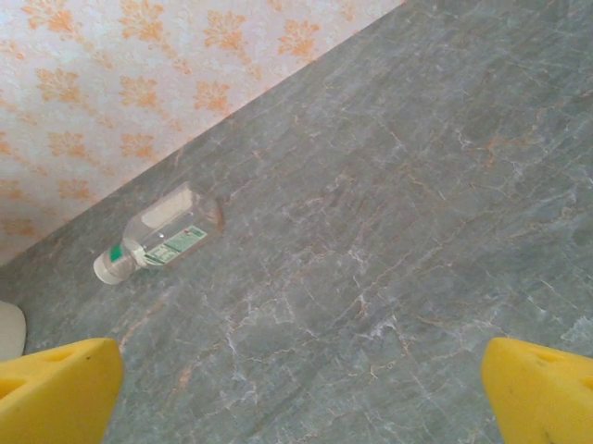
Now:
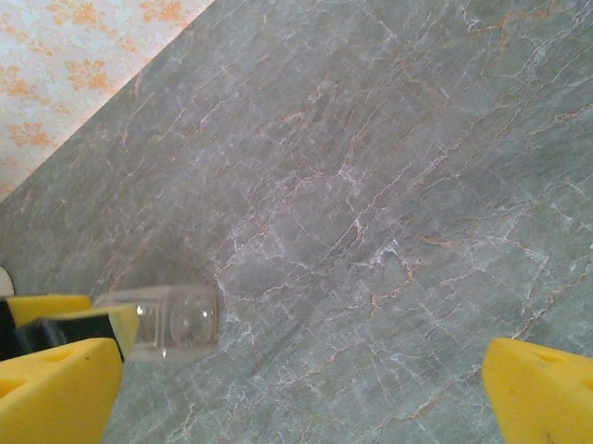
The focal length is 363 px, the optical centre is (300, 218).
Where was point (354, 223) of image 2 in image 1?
[359, 298]
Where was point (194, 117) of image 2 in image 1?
[225, 190]
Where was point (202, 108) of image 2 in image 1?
[233, 184]
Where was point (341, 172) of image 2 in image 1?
[350, 252]
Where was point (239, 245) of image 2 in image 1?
[253, 308]
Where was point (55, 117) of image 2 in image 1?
[100, 177]
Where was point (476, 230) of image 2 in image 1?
[465, 314]
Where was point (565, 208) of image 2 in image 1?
[540, 302]
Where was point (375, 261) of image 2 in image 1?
[375, 333]
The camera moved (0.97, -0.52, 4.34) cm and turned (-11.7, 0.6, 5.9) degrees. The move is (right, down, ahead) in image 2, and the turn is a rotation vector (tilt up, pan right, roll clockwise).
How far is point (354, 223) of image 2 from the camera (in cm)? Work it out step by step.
In image 1: (359, 298)
Lens distortion: small
Corrected for the turn = (359, 298) rotated by (11.7, -0.6, -5.9) degrees = (358, 217)
Disparity in y = 217 - 223 = -6 px, too small to triangulate
Depth by eye: about 27.2 cm
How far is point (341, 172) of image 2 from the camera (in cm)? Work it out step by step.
In image 1: (350, 252)
Lens distortion: small
Corrected for the turn = (350, 252) rotated by (11.7, -0.6, -5.9) degrees = (346, 173)
Disparity in x = 346 - 341 = 5 px, too small to triangulate
Depth by eye: about 28.7 cm
